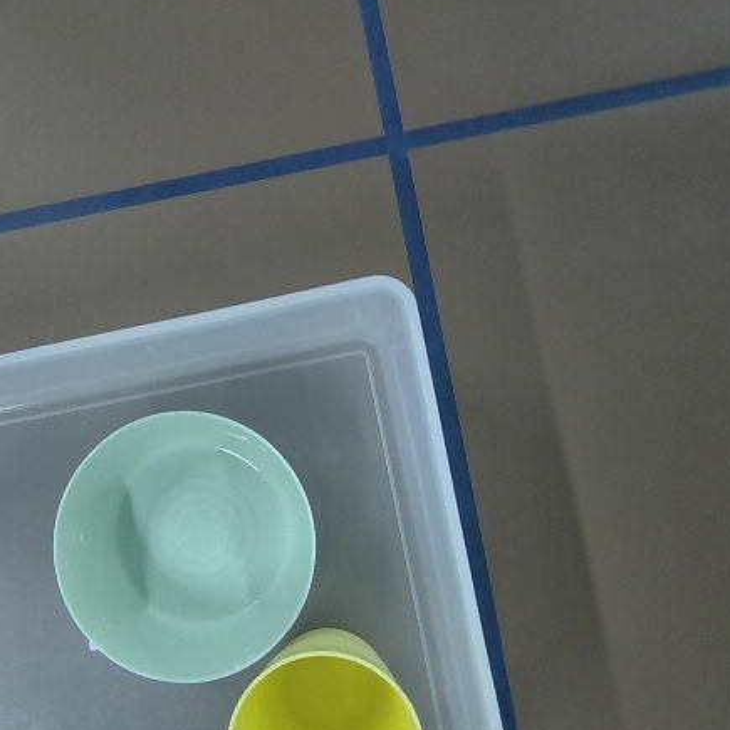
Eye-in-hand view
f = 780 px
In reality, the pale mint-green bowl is 12 cm wide.
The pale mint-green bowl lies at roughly 39 cm from the camera.
